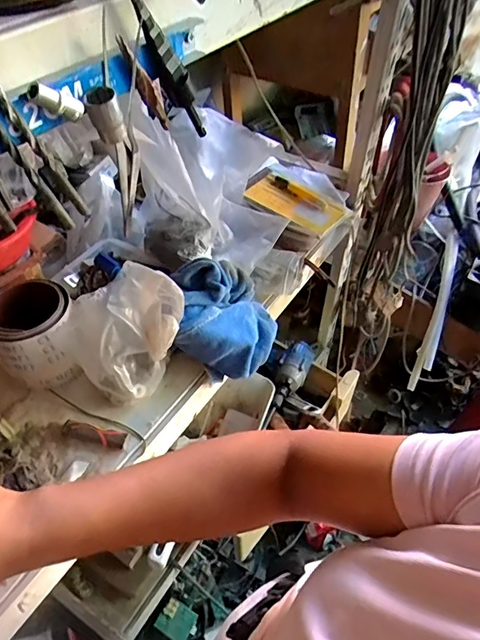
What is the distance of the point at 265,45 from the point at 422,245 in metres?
0.594

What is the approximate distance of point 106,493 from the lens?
0.336 m

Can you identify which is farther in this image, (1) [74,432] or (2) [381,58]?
(2) [381,58]

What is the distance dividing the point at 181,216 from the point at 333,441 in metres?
0.377

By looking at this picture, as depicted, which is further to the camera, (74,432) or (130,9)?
(74,432)

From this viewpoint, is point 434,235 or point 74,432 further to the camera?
point 434,235

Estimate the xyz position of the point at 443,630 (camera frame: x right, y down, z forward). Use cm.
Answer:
(9.4, 14.3, 20.7)

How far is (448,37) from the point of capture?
60.4 centimetres

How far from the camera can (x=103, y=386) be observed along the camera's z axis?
53.6cm

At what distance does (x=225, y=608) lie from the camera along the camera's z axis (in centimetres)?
122.1

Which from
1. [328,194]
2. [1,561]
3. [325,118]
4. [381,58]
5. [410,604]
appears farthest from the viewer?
[325,118]

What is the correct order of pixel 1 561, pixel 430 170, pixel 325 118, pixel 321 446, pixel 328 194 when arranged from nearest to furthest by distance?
pixel 1 561 < pixel 321 446 < pixel 328 194 < pixel 430 170 < pixel 325 118

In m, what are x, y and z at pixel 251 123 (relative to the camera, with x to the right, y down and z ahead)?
(0.032, -0.528, 1.204)

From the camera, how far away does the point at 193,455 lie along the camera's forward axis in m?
0.366

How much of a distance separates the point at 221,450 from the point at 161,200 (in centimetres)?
39.2

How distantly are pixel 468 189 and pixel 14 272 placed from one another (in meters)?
1.185

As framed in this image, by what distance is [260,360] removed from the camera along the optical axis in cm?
58.4

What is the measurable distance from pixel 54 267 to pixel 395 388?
1.354m

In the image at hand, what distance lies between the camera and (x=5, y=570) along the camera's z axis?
307mm

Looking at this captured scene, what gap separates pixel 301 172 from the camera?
78.6cm

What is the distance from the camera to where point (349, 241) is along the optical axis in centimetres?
87.3

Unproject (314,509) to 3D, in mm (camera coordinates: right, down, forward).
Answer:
(58, 148, 353)

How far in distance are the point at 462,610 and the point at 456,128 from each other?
125.9cm
